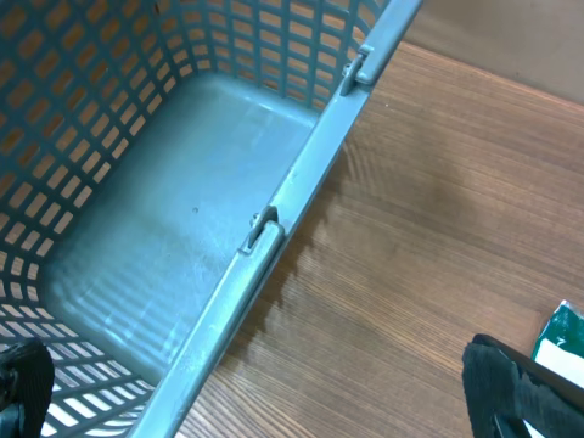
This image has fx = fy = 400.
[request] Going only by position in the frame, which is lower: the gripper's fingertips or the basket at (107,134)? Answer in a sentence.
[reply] The gripper's fingertips are lower in the frame.
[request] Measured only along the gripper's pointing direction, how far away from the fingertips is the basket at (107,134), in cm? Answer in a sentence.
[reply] The axial distance from the jaws to the basket is 37.6cm.
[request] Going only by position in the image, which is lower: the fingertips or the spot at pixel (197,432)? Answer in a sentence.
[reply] In the image, the spot at pixel (197,432) appears lower than the fingertips.
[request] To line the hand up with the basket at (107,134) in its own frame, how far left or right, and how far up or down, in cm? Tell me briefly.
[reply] Go 17.4cm left and 3.8cm down.
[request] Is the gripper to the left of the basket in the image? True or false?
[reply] false
